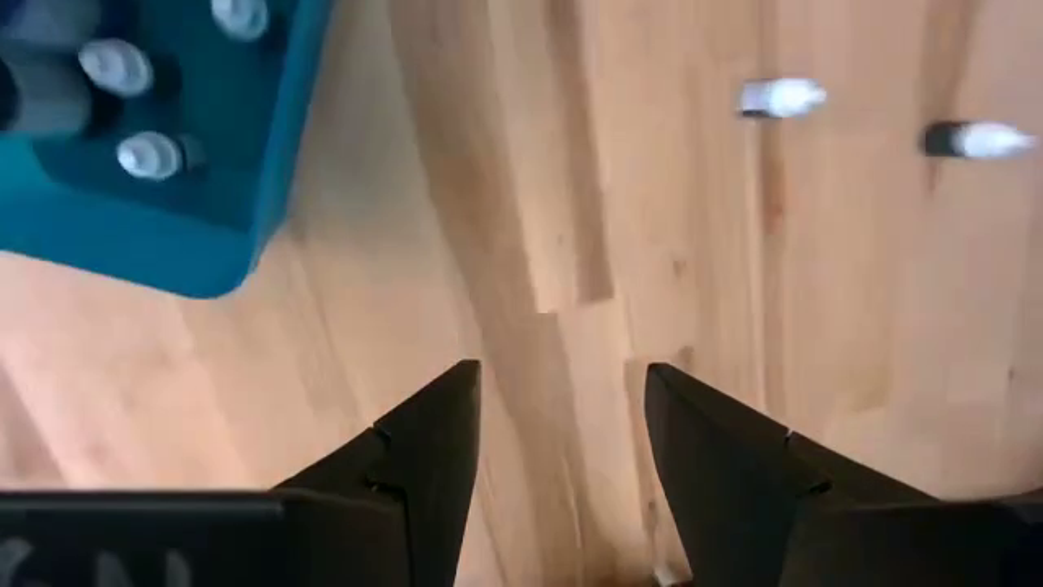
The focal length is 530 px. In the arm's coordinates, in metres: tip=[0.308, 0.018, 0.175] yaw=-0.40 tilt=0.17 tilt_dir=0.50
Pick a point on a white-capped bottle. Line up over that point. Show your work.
White-capped bottle: pixel (157, 155)
Spot straight below the gripper: (511, 263)
Gap right in the picture ≈ -0.143 m
Gap up in the picture ≈ 0.053 m
Picture right, in the arm's axes = (cos(yaw), sin(yaw)) = (cos(-0.40), sin(-0.40)) = (0.921, -0.389)
Picture up, in the arm's axes = (-sin(yaw), cos(yaw)) = (0.389, 0.921)
Move = gap right × picture right + gap up × picture up = -0.143 × (0.921, -0.389) + 0.053 × (0.389, 0.921) = (-0.111, 0.104) m
Target = tip + move = (0.308, 0.018) + (-0.111, 0.104) = (0.197, 0.122) m
Length of the move = √((-0.111)² + 0.104²) = 0.152 m
Lined up to begin with (within 0.02 m)? 0.152 ≥ 0.02, so no
